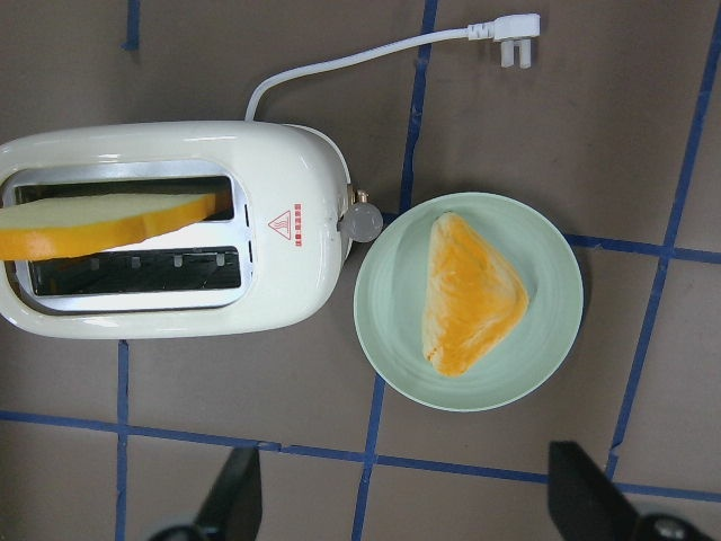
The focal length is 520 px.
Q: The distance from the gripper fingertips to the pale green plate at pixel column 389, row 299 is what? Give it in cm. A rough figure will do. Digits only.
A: 31
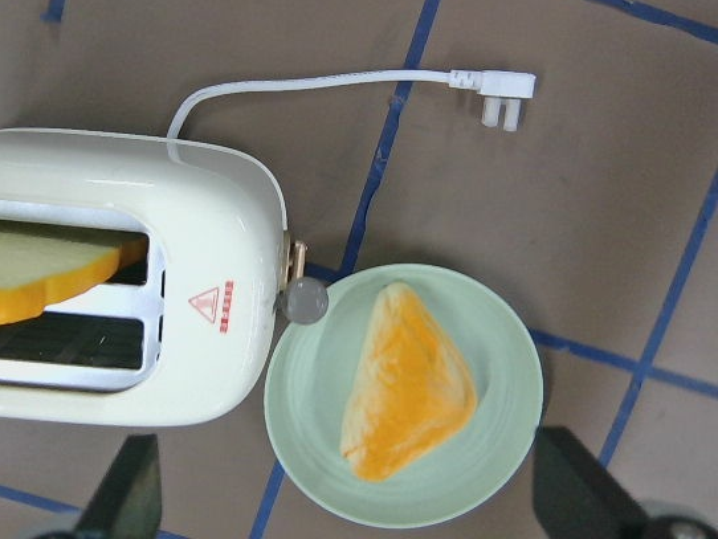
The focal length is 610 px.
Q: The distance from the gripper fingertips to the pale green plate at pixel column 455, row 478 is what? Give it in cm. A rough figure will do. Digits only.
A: 34
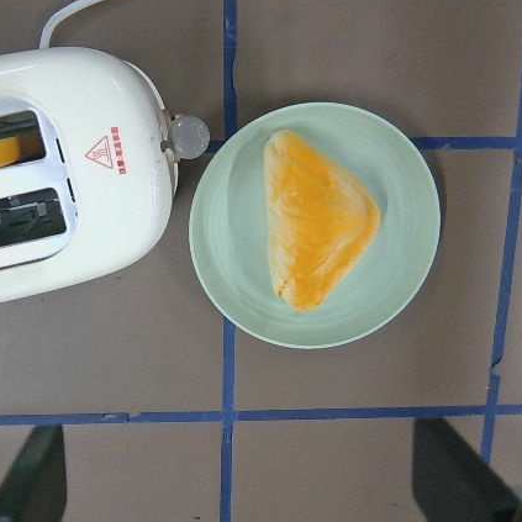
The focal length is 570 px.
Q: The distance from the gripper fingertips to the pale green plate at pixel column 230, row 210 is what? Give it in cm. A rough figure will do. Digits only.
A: 31
